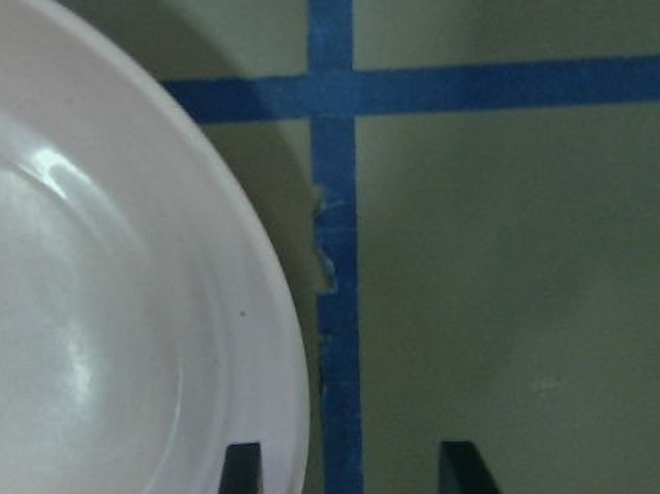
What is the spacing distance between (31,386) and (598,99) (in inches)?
5.80

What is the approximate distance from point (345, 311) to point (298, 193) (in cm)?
3.1

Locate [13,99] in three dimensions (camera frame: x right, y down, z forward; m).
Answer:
(-0.066, -0.031, 0.151)

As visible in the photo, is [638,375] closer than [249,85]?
No

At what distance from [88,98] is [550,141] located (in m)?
0.100

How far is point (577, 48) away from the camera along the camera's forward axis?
0.523 feet

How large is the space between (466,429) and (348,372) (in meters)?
0.034

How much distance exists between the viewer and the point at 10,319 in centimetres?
17.2

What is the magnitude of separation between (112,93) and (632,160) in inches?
4.48

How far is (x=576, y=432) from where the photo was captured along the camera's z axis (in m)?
0.192

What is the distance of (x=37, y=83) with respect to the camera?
14.8 cm

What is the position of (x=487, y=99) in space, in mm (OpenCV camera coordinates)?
(34, -32, 162)

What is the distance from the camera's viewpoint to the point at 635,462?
0.195 m

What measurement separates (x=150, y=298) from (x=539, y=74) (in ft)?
0.328

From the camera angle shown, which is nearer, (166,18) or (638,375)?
(166,18)

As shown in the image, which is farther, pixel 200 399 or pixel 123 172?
pixel 200 399

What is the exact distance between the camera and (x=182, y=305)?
0.170 m

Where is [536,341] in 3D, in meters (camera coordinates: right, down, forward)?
(0.050, 0.023, 0.182)

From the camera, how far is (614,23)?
158 millimetres

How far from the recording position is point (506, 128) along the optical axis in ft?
0.540

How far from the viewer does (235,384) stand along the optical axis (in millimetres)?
174
